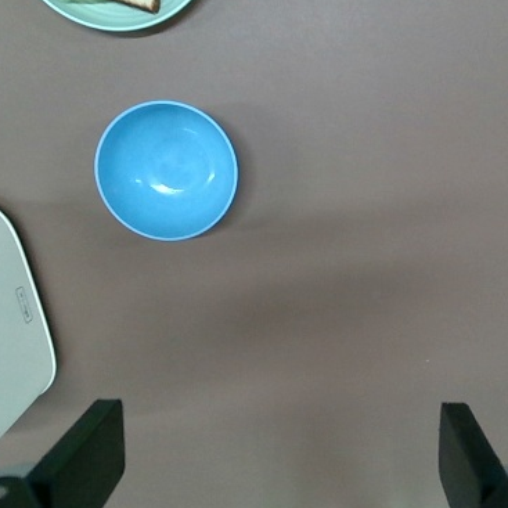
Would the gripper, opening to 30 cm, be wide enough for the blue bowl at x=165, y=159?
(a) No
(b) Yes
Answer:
(b) Yes
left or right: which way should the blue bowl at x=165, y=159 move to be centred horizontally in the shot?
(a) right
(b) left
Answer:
(a) right
